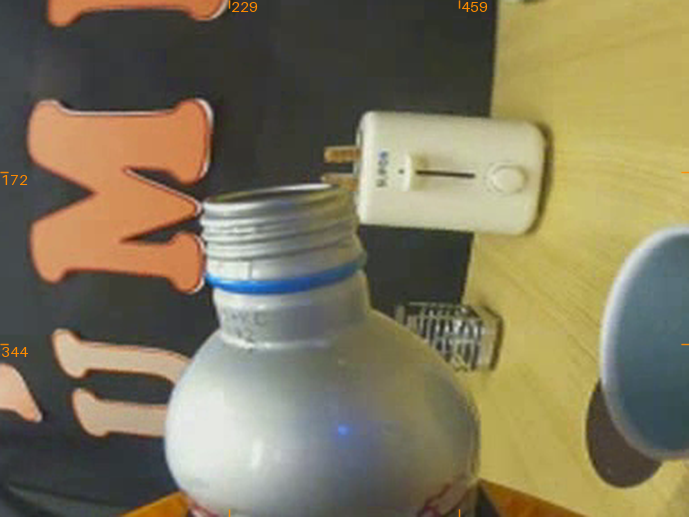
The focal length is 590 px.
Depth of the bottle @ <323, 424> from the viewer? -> ~95 mm
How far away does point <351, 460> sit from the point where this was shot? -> ~94 mm
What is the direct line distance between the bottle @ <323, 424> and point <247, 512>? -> ~24 mm
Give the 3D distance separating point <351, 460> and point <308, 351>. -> ~23 mm
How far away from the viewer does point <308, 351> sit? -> ~101 mm
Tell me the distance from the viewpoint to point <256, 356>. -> ~102 mm
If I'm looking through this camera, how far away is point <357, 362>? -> ~102 mm
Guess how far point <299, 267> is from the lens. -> ~98 mm
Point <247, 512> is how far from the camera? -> ~94 mm
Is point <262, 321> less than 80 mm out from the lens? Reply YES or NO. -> NO
